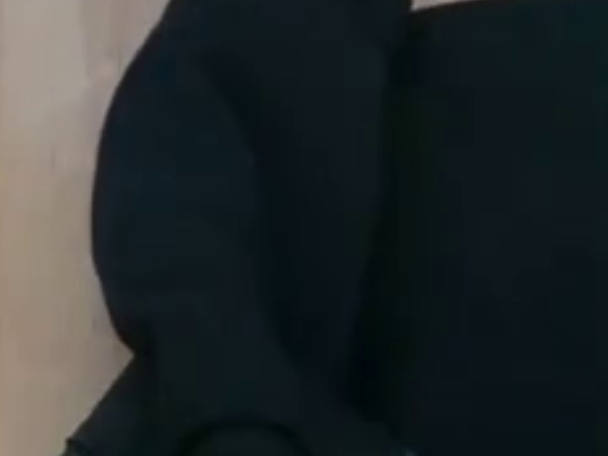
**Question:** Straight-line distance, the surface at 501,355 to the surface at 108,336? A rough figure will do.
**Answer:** The straight-line distance between the surface at 501,355 and the surface at 108,336 is 56 millimeters.

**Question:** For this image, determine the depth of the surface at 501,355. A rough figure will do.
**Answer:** The surface at 501,355 sits 127 millimeters from the camera.

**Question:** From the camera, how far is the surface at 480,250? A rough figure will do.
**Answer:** The range from the camera to the surface at 480,250 is 139 millimeters.

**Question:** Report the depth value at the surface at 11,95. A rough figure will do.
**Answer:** In this image, the depth of the surface at 11,95 is roughly 166 millimeters.

